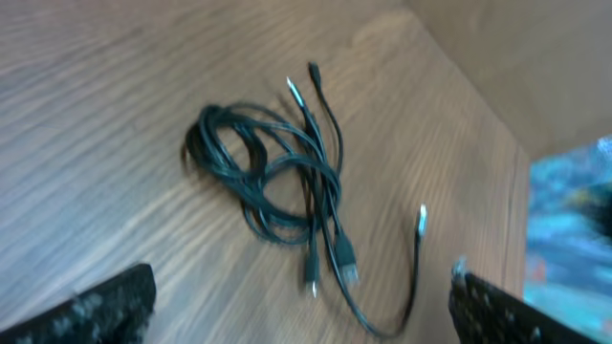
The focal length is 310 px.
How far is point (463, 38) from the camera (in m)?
0.592
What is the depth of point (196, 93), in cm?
27.0
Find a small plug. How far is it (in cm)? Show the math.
Position in the image: (342, 247)
Endpoints: (339, 233), (351, 283)
Apparent size = sqrt((351 - 339)^2 + (283 - 233)^2) = 51 px
Real size: about 4.9 cm
Distance from the camera = focal length * real size / apparent size = 310 * 4.9 / 51 = 29.8 cm
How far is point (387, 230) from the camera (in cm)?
33.5
